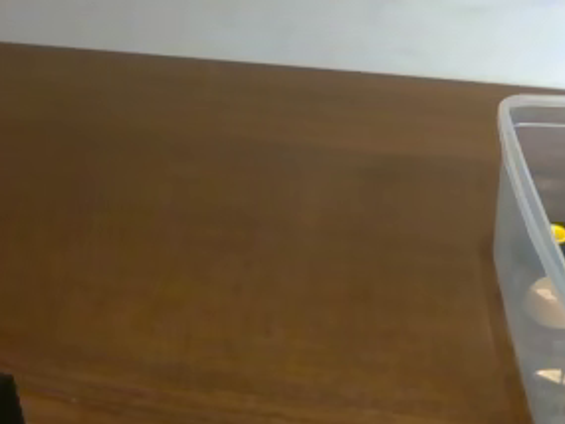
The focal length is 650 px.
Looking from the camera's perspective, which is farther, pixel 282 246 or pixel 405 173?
pixel 405 173

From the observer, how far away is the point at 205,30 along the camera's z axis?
0.640 metres

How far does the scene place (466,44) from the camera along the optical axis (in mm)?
581

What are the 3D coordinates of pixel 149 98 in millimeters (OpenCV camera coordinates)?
(-118, -103, 583)

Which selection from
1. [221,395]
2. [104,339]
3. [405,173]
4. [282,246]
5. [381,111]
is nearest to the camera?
[221,395]

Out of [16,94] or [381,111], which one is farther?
[16,94]

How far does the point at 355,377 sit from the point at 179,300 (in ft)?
0.363

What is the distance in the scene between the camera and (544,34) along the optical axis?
0.559 m

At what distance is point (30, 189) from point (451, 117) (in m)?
0.336

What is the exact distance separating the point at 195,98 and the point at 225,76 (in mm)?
54

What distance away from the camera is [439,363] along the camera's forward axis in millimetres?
325

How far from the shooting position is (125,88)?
0.604 metres

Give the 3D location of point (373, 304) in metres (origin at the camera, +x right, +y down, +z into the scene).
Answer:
(0.052, 0.051, 0.361)

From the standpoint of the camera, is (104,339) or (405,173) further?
(405,173)

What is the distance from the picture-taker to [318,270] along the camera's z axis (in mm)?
387

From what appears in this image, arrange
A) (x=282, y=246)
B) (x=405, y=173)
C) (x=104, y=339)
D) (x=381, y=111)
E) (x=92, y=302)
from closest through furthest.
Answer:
(x=104, y=339) < (x=92, y=302) < (x=282, y=246) < (x=405, y=173) < (x=381, y=111)

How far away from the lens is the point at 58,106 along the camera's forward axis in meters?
0.577

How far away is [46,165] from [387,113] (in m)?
0.277

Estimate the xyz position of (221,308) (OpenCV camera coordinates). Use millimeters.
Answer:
(-33, 53, 364)

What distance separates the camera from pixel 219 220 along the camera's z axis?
0.430 meters

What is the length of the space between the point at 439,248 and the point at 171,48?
386 millimetres

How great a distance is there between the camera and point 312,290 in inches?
14.67

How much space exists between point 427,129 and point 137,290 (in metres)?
0.273
